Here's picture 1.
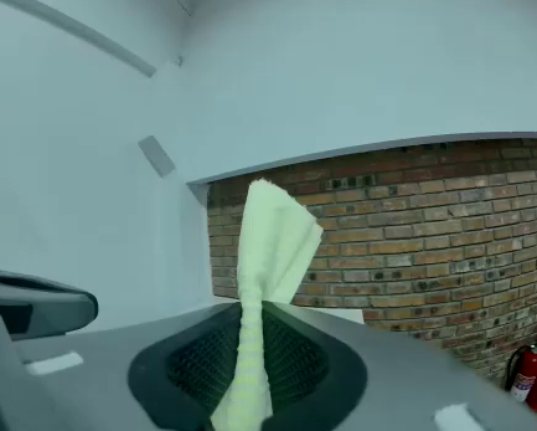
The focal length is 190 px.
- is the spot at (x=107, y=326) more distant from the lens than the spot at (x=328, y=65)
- Nope.
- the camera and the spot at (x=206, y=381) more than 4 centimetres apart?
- Yep.
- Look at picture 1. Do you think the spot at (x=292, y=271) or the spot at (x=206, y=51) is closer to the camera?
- The spot at (x=292, y=271).
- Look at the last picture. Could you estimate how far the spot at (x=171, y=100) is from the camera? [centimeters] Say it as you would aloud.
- Eighty-eight centimetres.
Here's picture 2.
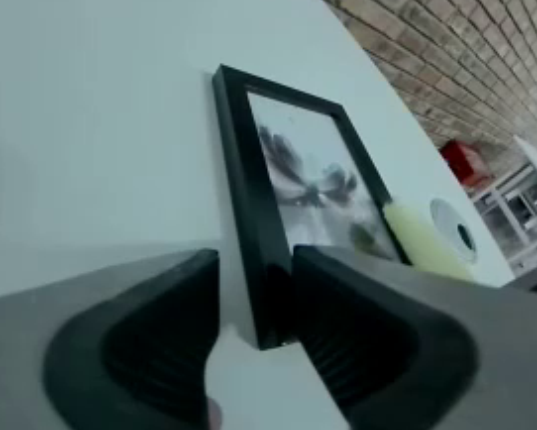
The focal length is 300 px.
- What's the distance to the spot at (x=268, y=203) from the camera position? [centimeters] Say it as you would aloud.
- Fourteen centimetres.
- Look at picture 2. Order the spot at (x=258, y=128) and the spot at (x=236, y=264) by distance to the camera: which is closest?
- The spot at (x=236, y=264).
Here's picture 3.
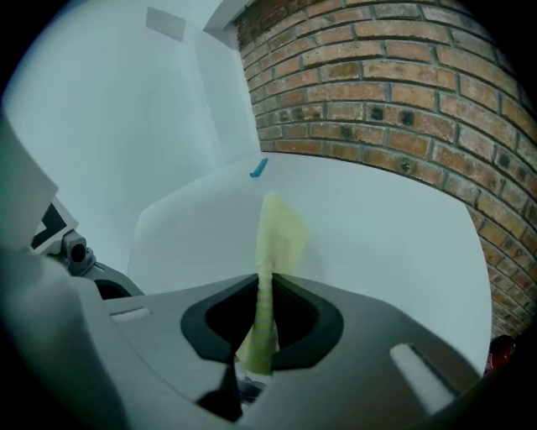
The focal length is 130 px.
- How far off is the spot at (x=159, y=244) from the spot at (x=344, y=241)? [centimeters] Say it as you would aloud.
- Thirty-two centimetres.
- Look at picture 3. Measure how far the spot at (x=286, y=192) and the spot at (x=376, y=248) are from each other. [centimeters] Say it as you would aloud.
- Eighteen centimetres.
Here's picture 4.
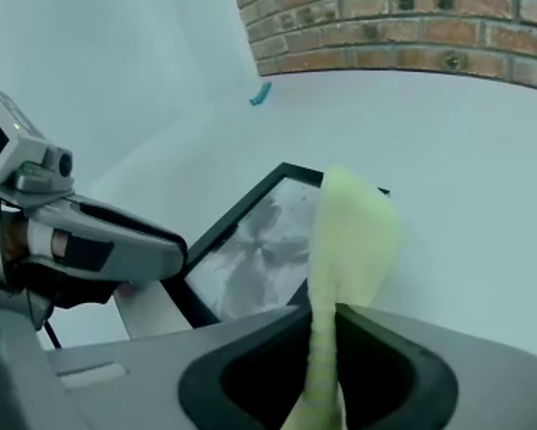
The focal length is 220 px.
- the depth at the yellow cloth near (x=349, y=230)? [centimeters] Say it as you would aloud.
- Twelve centimetres.
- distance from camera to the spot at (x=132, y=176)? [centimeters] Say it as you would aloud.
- Forty centimetres.
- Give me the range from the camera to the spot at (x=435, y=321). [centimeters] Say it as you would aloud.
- Nine centimetres.
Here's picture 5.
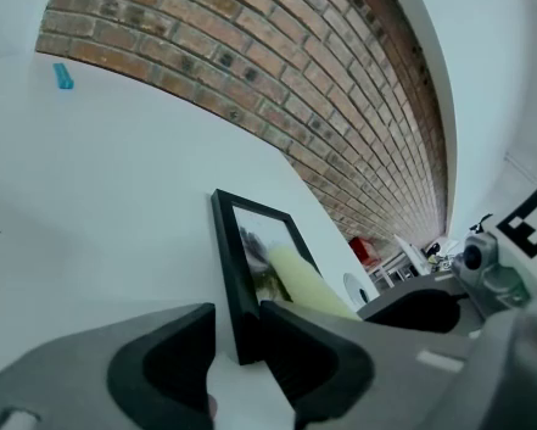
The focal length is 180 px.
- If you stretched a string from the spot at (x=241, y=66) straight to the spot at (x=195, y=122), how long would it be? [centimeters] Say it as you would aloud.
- Twenty-four centimetres.
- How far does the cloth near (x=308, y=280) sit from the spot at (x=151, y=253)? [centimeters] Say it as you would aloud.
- Eleven centimetres.
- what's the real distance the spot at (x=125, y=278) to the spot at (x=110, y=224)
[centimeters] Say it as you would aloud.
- Four centimetres.
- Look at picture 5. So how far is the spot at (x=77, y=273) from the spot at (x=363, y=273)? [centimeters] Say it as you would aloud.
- Thirty-nine centimetres.
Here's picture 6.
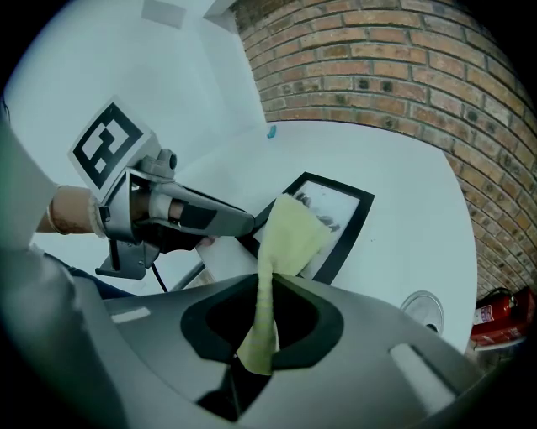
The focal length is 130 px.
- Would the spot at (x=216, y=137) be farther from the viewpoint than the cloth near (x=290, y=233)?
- Yep.
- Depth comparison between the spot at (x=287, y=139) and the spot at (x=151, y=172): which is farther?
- The spot at (x=287, y=139).
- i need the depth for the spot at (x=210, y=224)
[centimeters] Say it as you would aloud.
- Eleven centimetres.
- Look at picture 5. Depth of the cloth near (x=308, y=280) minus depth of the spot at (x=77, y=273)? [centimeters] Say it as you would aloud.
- Six centimetres.
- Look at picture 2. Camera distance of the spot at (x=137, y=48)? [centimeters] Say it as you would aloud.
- Fifteen centimetres.
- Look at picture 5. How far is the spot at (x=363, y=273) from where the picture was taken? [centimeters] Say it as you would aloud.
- Thirty-three centimetres.
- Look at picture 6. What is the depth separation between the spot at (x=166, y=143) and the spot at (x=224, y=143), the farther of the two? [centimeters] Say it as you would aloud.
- Fifteen centimetres.
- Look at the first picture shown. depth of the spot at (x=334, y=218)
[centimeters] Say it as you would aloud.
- Eighty-two centimetres.
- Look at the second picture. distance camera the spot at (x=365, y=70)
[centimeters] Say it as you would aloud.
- Thirty-six centimetres.
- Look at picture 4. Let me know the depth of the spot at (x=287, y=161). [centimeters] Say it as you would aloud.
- Twenty-four centimetres.
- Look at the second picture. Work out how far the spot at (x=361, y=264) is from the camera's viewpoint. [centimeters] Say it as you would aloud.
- Nine centimetres.
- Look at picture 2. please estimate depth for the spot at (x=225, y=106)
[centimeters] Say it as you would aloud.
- Sixteen centimetres.
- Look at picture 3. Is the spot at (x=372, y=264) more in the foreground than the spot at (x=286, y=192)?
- Yep.
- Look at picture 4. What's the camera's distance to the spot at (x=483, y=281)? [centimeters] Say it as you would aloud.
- Eight centimetres.
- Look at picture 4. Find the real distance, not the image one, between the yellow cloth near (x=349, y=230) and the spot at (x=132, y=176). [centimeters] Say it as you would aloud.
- Forty-two centimetres.
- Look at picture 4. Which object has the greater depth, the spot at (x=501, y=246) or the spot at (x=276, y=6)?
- The spot at (x=276, y=6).
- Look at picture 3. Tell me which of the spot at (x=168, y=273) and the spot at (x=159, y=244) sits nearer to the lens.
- The spot at (x=168, y=273).
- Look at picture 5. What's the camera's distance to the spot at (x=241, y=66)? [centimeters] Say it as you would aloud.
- Forty-one centimetres.
